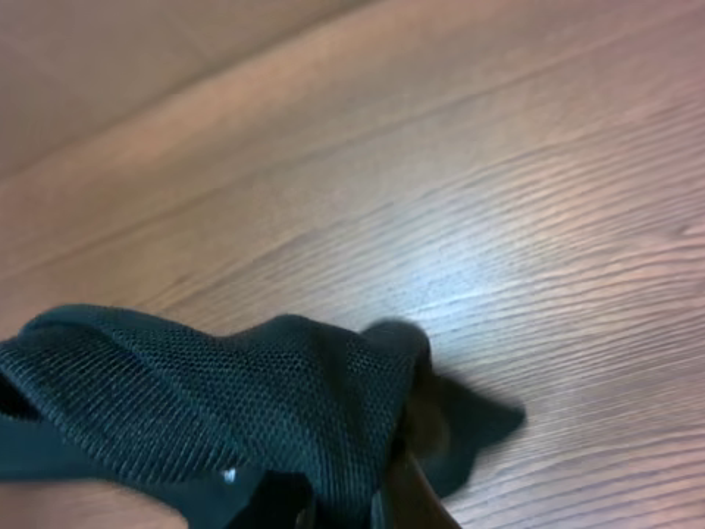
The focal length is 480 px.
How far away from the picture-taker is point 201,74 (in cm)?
62.5

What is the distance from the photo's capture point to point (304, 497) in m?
0.066

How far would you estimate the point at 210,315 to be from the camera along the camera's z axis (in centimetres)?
55.7

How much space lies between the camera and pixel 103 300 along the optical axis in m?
0.603

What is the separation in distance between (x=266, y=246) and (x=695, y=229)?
1.406 feet

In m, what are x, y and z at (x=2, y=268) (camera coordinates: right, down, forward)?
(-0.500, 0.005, 0.664)

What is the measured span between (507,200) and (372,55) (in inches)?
9.42

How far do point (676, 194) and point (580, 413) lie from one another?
0.222 meters

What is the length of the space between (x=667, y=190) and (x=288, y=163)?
393 mm

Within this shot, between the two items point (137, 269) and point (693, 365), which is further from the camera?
point (137, 269)

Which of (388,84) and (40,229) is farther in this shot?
(40,229)

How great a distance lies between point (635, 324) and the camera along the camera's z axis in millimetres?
435

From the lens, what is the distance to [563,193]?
0.474m

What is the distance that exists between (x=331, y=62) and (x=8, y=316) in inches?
21.84

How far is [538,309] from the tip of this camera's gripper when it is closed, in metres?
0.408

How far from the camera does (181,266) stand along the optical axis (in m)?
0.581

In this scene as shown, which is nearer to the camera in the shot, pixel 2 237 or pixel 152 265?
pixel 152 265

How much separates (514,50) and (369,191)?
0.218 metres

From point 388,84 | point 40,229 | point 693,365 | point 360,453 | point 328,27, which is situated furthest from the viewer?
point 40,229

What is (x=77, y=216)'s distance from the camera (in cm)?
64.3

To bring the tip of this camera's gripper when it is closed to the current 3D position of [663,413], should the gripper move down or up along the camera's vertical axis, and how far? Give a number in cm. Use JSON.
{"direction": "down", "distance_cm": 9.5}

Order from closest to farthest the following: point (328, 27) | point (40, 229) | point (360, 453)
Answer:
point (360, 453) < point (328, 27) < point (40, 229)

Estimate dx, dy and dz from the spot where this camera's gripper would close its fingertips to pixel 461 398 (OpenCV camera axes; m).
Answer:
(0.108, 0.096, 0.370)

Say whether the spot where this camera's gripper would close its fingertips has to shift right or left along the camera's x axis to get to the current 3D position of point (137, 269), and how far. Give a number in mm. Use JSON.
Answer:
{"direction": "left", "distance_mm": 271}

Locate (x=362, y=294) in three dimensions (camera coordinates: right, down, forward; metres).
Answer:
(0.010, 0.032, 0.511)

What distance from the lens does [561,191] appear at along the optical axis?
18.70 inches

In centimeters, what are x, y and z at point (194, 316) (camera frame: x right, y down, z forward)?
(-18.8, 6.2, 56.2)
